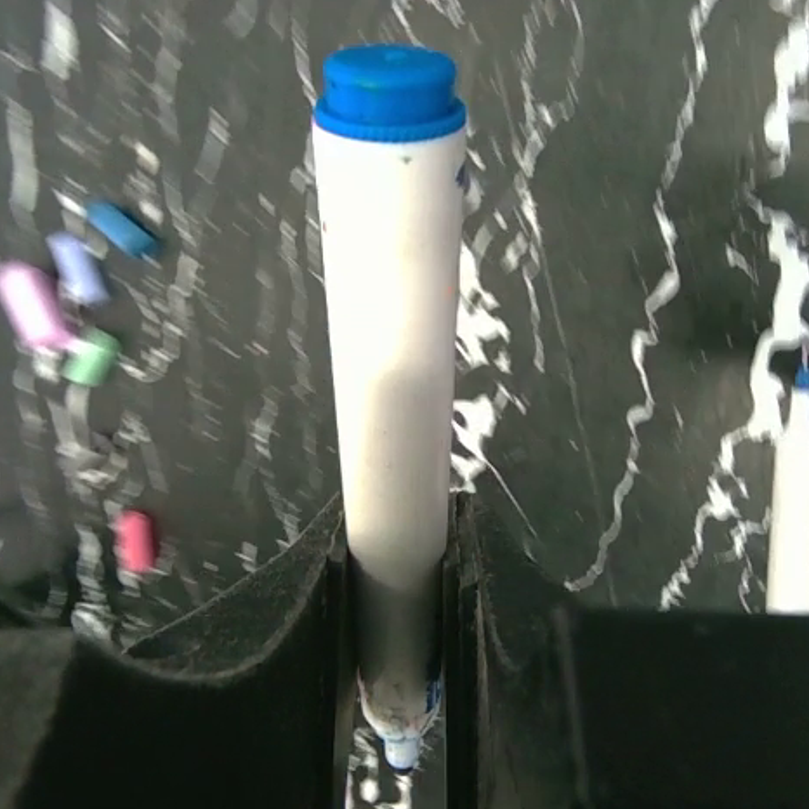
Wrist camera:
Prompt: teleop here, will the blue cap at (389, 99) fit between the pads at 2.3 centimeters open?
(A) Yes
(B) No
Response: A

